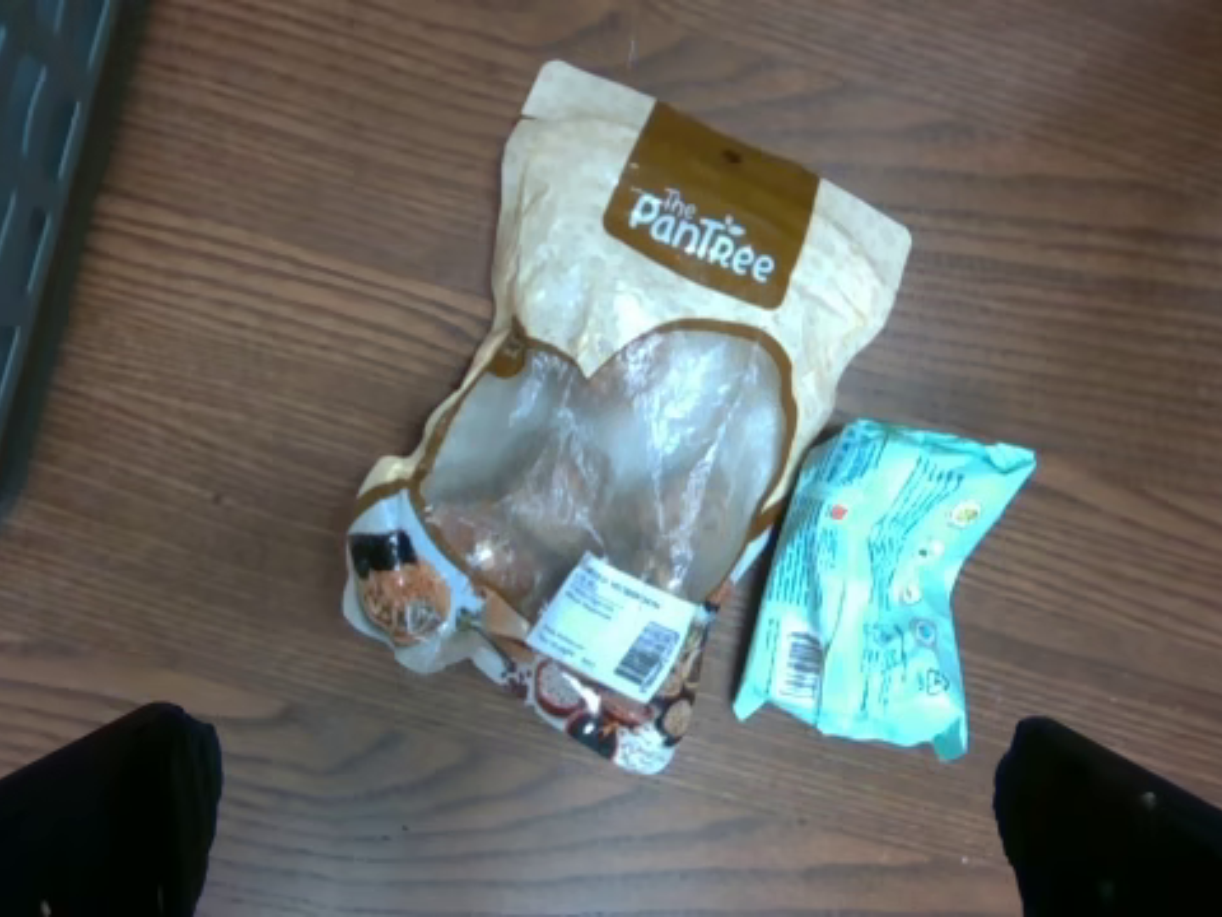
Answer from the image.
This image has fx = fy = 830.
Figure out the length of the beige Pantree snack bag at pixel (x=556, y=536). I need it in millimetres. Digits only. 211
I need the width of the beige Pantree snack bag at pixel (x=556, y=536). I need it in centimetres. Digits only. 11.9
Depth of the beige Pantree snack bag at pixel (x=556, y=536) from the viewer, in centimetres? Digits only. 27.6
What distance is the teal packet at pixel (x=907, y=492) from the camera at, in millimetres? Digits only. 286
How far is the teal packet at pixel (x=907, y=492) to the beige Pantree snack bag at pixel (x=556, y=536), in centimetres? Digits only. 12.2
